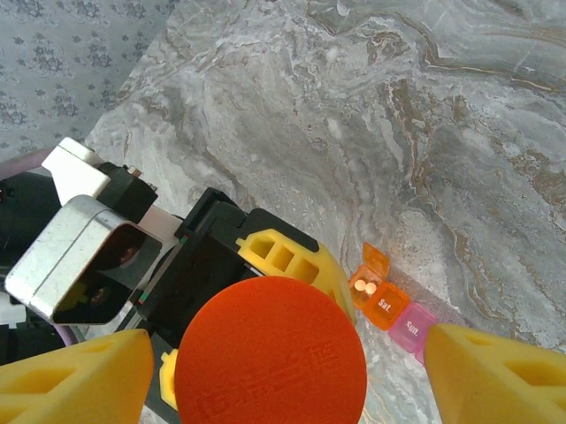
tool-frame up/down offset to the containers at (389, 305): down: 14.3cm
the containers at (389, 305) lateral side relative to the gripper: right
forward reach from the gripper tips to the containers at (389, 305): 18.4cm
